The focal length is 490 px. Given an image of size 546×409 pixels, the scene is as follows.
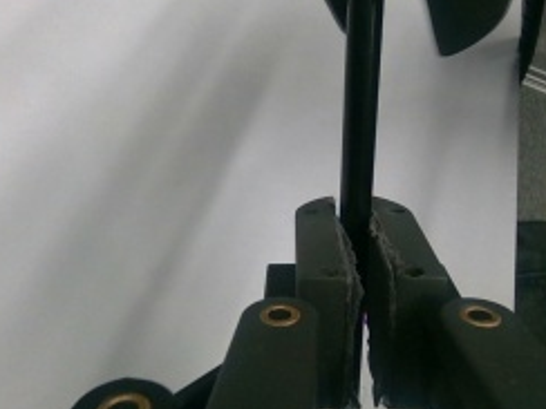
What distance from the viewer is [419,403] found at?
78 millimetres

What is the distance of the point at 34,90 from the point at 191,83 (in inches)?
2.65

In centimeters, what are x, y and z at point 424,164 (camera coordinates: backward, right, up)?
(-23.4, 7.4, 2.0)

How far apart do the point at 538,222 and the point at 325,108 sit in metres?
0.196

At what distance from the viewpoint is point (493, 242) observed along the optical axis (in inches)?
8.54

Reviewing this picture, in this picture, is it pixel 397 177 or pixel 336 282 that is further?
pixel 397 177

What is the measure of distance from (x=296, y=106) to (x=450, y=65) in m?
0.102

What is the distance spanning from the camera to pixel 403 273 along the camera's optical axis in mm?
79

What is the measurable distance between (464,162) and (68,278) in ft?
0.611

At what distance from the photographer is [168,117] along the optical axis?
0.732ft

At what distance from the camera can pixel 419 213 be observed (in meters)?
0.219

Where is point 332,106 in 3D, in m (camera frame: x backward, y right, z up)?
(-0.242, 0.030, 0.049)

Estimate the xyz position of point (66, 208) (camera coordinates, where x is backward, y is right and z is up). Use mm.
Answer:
(-193, -80, -2)

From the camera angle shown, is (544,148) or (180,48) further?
(544,148)

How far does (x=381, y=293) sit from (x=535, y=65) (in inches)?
49.03

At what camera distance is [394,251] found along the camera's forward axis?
0.280ft

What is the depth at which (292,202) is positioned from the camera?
21.1cm

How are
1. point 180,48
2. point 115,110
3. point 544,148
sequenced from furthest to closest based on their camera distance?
1. point 544,148
2. point 180,48
3. point 115,110

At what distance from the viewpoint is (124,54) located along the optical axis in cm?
23.7

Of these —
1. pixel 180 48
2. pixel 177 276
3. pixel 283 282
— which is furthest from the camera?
pixel 180 48

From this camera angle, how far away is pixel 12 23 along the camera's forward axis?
23.6 cm

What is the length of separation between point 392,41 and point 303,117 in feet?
0.277
